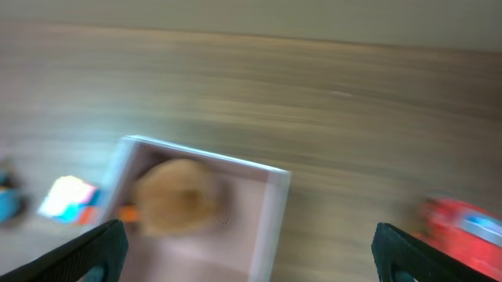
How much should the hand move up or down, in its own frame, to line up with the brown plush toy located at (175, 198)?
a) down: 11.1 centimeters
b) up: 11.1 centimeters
a

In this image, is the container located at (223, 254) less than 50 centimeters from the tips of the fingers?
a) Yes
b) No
a

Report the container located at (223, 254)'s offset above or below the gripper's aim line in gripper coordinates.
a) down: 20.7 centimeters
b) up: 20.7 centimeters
a

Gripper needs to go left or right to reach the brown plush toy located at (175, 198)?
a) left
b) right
a

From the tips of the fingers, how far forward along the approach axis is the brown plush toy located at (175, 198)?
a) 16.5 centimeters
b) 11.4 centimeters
a

